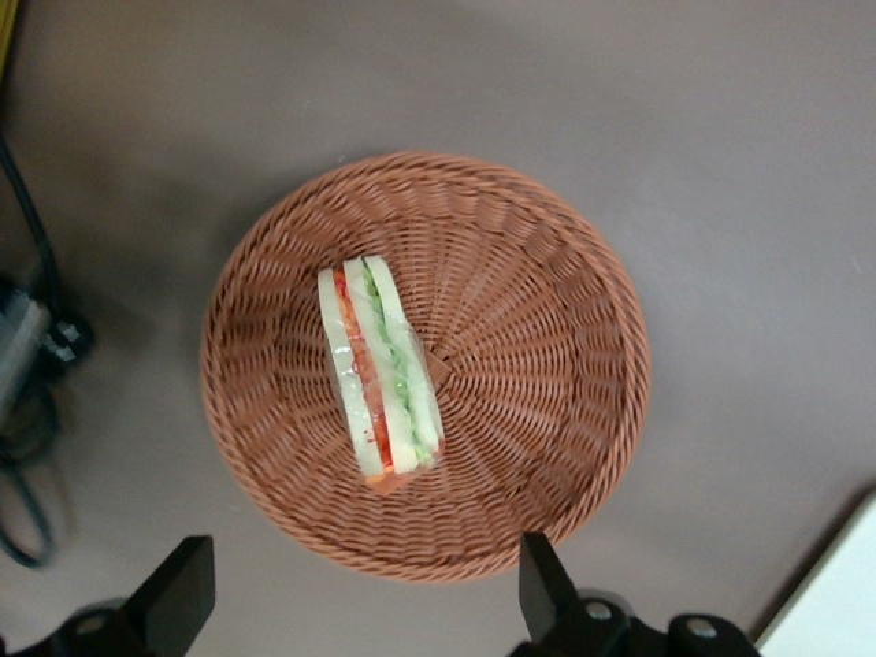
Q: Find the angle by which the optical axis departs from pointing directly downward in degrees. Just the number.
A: 12
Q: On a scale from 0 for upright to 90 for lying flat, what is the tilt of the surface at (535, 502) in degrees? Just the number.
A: 31
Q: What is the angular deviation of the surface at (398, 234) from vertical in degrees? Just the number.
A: 83
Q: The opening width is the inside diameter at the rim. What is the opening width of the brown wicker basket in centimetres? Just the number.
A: 27.1
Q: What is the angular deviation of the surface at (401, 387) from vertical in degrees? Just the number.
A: 44
